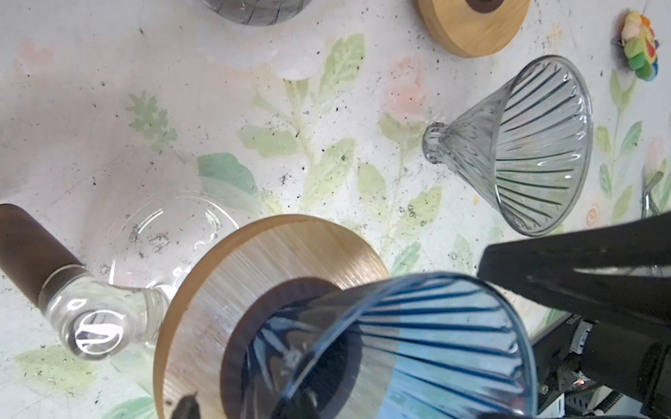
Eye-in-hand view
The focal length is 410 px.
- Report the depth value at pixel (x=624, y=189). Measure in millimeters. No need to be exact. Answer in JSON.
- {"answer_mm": 573}
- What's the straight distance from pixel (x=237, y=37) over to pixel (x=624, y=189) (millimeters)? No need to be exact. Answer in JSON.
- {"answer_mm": 519}
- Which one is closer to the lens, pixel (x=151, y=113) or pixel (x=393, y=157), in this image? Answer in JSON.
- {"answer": "pixel (x=151, y=113)"}
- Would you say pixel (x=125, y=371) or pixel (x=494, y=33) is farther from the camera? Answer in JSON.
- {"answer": "pixel (x=494, y=33)"}
